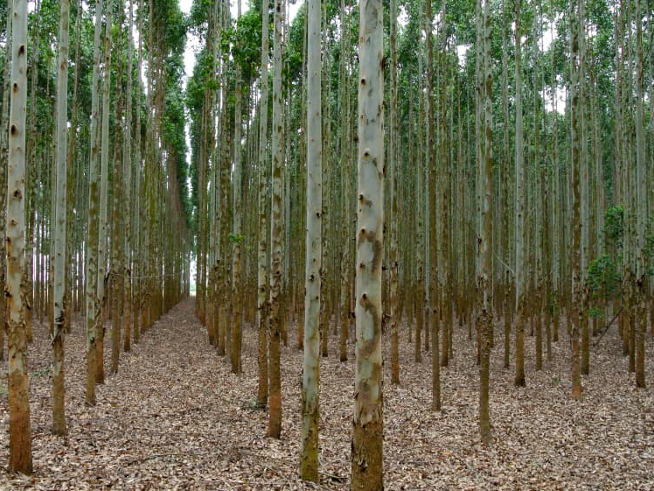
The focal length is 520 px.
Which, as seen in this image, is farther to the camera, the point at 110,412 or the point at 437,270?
the point at 437,270

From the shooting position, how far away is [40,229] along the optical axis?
20.8 metres

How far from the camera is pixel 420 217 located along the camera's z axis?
10.5m

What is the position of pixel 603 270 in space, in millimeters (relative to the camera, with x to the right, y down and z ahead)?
(6664, 592, 13083)

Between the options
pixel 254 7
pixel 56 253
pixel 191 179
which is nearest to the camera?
pixel 56 253

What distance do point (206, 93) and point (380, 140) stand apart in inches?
411

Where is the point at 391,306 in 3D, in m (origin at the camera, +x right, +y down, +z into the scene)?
(1.08, 1.04, 8.95)

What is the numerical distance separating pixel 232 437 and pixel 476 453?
2.83 meters

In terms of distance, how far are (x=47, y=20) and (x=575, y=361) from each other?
13.6 m

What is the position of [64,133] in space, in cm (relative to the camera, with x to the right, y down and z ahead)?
(-307, -131, 586)

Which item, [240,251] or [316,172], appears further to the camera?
[240,251]

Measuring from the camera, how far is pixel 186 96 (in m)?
20.0

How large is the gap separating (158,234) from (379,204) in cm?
1984

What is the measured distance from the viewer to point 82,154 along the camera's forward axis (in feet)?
71.9

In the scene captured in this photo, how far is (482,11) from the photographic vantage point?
7.19 metres

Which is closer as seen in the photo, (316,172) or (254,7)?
(316,172)

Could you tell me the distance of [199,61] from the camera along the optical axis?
17.8 metres

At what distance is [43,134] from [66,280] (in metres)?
5.17

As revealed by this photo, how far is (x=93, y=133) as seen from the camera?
7.91m

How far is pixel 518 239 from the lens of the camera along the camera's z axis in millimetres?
8373

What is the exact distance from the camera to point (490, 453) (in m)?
6.06

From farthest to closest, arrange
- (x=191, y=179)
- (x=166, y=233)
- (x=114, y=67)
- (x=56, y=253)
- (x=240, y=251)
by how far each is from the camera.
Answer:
1. (x=191, y=179)
2. (x=166, y=233)
3. (x=114, y=67)
4. (x=240, y=251)
5. (x=56, y=253)

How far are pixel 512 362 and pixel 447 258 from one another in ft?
11.3
